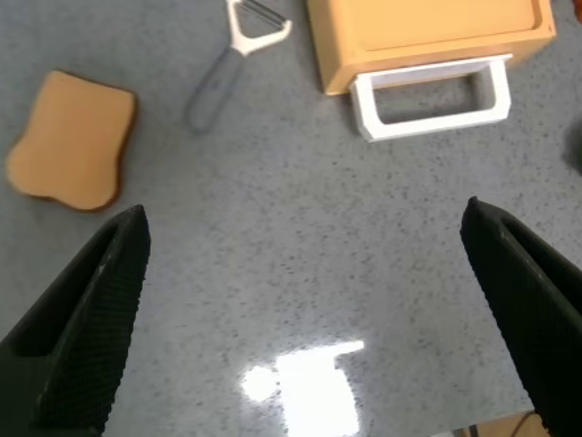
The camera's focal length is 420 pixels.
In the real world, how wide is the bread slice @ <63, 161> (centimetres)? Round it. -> It measures about 8 cm.
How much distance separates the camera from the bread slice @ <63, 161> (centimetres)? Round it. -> Maybe 37 cm.
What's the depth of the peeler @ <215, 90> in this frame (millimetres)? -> Looks like 387 mm.
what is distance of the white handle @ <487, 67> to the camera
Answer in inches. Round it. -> Close to 16 in.
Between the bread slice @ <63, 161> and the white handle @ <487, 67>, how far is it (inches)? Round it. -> Estimated: 16 in.
